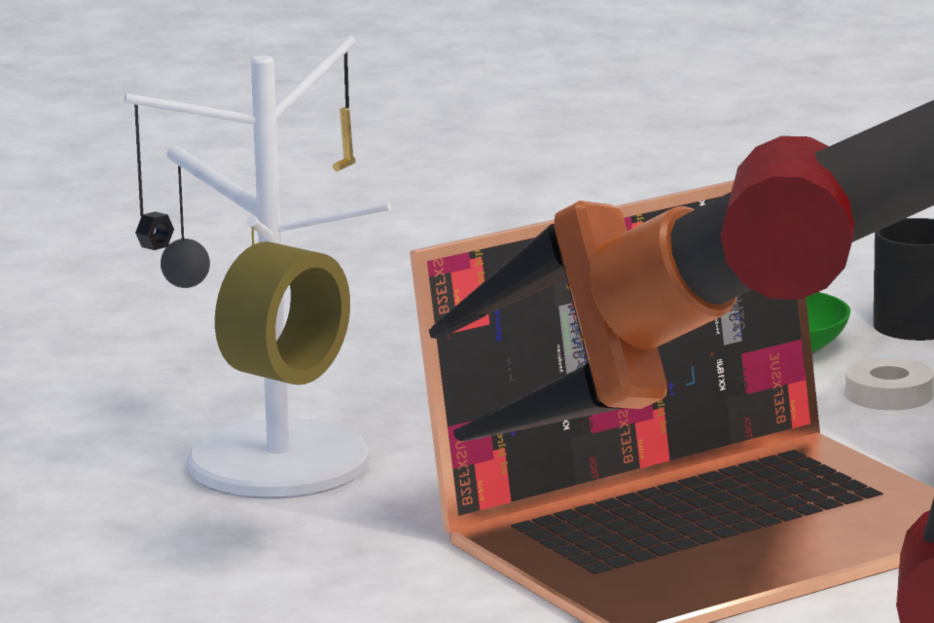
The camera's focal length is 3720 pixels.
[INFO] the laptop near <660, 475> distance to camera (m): 2.85
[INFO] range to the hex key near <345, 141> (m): 2.91
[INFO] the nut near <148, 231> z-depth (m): 2.81
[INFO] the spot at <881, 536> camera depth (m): 2.73
